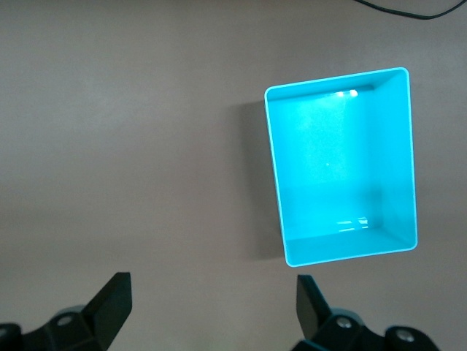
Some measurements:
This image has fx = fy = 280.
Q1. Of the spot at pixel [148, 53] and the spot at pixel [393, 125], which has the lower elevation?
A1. It's the spot at pixel [148, 53].

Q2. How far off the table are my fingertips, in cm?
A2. The drop is 43.2 cm.

